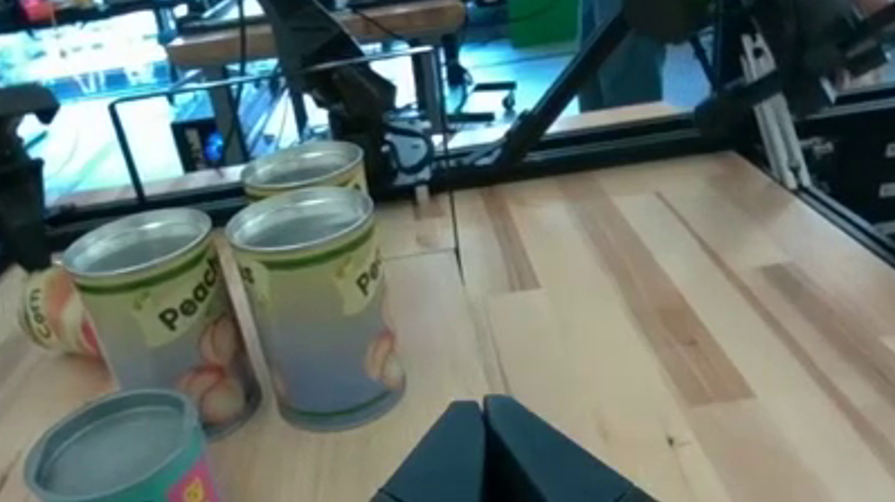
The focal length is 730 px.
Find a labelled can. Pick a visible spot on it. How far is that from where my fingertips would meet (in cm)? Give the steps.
Where the fingertips would meet: at (477, 430), depth ~ 11.0 cm
Labelled can: at (145, 269), depth ~ 31.2 cm
Forward = object depth - fingertip depth = 31.2 - 11.0 = 20.2 cm
Right of the fingertips ~ -12.4 cm
Down from the fingertips ~ -3.3 cm
Straight-line distance = sqrt(forward**2 + right**2 + down**2) = sqrt(20.2**2 + (-12.4)**2 + (-3.3)**2) = 23.9 cm
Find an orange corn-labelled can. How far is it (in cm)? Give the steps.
Position in the image: (55, 320)
Edge pixels: (39, 273), (66, 352)
Apparent span = sqrt((66 - 39)**2 + (352 - 273)**2) = 83 px
Real span ~ 6.1 cm
Depth = focal length * real span / apparent span = 730 * 6.1 / 83 = 53.7 cm
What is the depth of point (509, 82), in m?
3.476
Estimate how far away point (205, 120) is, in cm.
251.3
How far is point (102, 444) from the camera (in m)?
0.285
